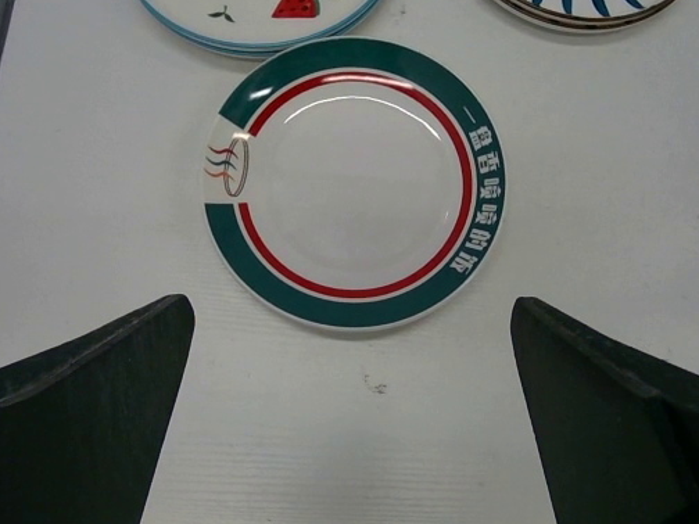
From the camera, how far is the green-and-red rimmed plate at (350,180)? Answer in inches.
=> 14.6 in
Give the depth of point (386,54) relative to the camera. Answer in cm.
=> 36.6 cm
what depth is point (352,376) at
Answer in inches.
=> 13.9 in
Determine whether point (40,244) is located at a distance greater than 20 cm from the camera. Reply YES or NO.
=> YES
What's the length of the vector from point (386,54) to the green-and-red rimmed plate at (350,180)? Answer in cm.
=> 9.0 cm
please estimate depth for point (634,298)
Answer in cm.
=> 35.7 cm
